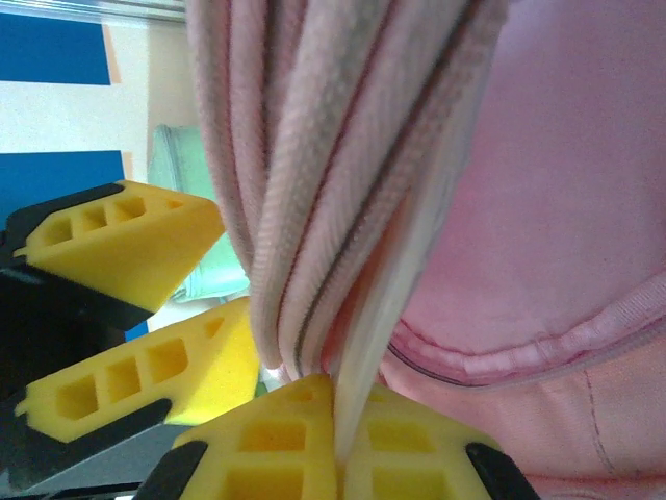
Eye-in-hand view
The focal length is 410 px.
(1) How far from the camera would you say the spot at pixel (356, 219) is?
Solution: 2.6 inches
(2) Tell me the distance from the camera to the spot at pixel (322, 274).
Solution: 2.8 inches
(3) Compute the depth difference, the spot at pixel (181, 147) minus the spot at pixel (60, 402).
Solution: 16.0 inches
